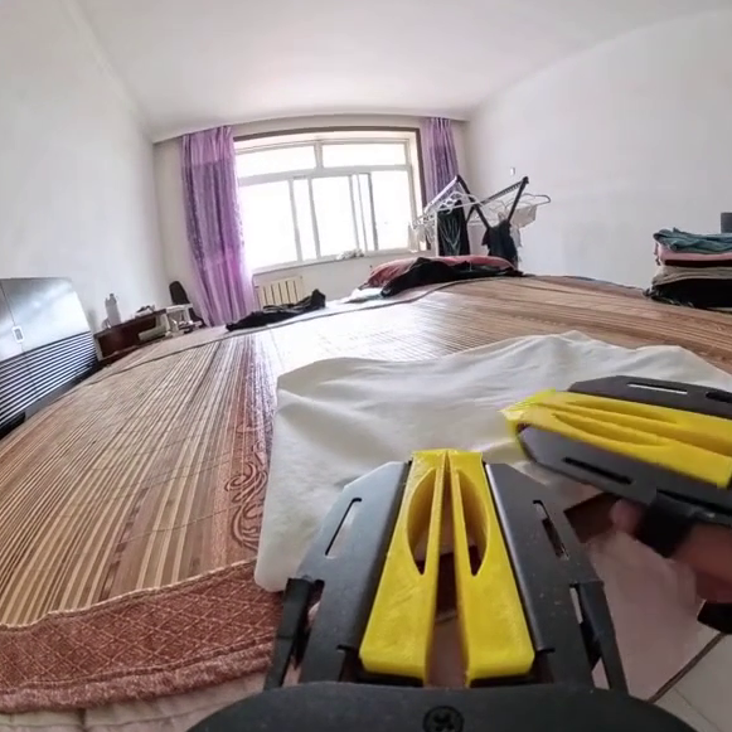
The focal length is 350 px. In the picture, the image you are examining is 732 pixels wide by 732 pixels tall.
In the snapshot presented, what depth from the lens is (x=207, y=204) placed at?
4986 mm

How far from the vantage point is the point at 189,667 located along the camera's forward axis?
0.147m

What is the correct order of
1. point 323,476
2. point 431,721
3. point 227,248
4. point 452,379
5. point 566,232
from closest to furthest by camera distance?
point 431,721 → point 323,476 → point 452,379 → point 566,232 → point 227,248

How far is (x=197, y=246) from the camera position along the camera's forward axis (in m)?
5.027

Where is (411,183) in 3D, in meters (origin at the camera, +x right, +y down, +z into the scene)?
(0.652, -3.228, 5.960)

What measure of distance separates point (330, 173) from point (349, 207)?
0.670 m

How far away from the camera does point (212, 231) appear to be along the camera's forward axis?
5089 mm

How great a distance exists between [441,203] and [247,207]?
3066 millimetres

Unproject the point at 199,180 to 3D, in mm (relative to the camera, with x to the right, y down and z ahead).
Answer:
(-2521, -2810, 4855)

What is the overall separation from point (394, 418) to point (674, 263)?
1.196 metres

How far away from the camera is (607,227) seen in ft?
10.476

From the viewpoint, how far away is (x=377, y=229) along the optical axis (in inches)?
236.38

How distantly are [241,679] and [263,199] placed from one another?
6275mm

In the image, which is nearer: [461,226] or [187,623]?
[187,623]

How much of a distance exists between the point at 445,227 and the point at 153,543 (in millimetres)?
4503

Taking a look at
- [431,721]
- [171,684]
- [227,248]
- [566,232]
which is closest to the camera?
[431,721]

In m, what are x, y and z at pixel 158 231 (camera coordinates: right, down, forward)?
(-3.130, -2.120, 4.890)

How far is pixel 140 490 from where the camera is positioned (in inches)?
15.30

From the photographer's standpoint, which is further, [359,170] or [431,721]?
[359,170]

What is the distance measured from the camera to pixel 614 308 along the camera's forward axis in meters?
0.896

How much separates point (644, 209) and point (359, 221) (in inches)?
169.14

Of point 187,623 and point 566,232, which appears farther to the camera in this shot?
point 566,232

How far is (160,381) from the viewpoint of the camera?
1.068 m
